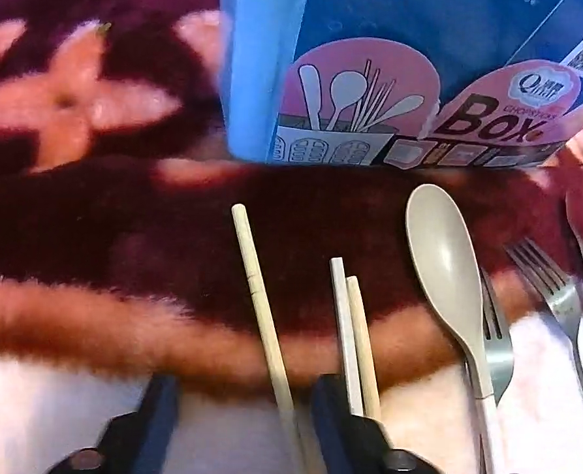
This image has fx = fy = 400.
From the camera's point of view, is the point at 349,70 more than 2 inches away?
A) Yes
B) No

A) Yes

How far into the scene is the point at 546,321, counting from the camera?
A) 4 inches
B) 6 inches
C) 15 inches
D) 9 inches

B) 6 inches

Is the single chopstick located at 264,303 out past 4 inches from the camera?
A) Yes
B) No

A) Yes

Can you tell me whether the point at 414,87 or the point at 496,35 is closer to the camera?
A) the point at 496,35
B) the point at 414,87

A) the point at 496,35

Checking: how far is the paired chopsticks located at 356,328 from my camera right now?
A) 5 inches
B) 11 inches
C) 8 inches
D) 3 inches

A) 5 inches

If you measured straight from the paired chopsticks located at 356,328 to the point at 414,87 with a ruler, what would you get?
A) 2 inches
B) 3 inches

B) 3 inches

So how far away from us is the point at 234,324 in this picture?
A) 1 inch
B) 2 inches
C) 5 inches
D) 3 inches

C) 5 inches

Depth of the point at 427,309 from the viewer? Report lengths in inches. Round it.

5 inches

